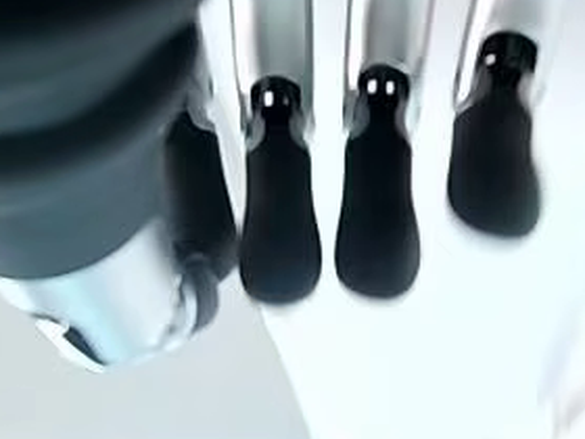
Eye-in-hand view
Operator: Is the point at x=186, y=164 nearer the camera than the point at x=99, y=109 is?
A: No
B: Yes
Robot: A
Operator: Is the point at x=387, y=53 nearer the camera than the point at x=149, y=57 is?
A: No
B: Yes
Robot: A
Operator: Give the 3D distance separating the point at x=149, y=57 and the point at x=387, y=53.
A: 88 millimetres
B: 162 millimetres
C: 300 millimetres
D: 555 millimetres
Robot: A
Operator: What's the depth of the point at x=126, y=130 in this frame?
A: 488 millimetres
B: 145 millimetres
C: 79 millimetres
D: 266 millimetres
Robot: C
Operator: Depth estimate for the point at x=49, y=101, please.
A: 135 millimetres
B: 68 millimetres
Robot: B
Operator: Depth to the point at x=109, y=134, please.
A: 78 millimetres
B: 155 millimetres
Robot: A
